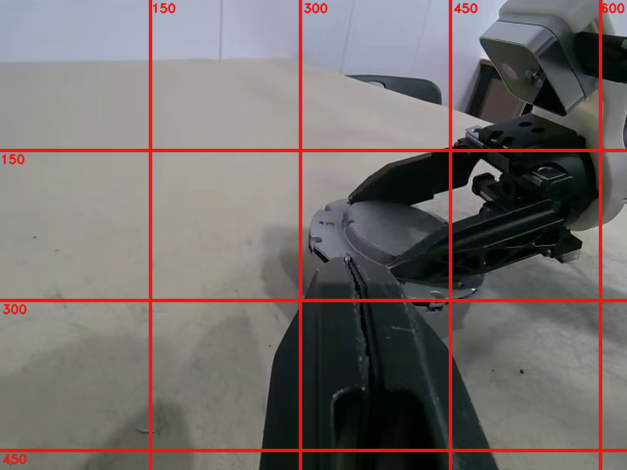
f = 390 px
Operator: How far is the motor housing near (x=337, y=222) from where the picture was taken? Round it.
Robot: Approximately 19 cm
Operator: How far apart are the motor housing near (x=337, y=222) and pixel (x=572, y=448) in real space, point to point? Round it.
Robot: Approximately 13 cm
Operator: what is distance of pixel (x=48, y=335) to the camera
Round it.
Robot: Approximately 16 cm
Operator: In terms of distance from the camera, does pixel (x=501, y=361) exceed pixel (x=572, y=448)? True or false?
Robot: True
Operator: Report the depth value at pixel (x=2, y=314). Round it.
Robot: Approximately 16 cm
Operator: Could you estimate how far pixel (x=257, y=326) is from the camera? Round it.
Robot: Approximately 18 cm
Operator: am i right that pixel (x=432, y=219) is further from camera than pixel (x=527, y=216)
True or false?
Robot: True
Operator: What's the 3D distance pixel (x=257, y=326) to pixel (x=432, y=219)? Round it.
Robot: Approximately 10 cm
